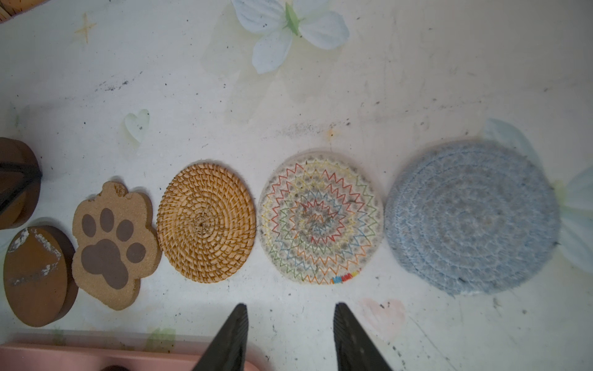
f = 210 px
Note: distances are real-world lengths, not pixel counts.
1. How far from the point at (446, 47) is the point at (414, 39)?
approximately 24 millimeters
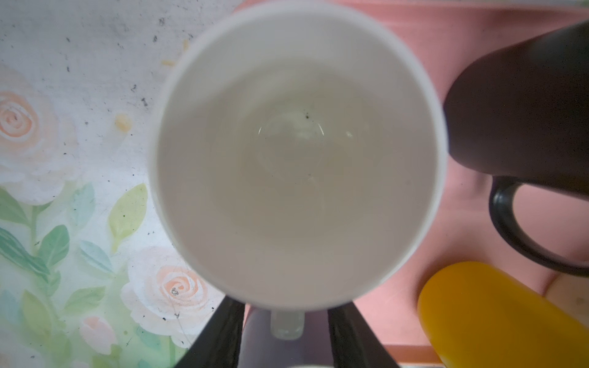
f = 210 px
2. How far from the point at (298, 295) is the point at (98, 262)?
approximately 208 millimeters
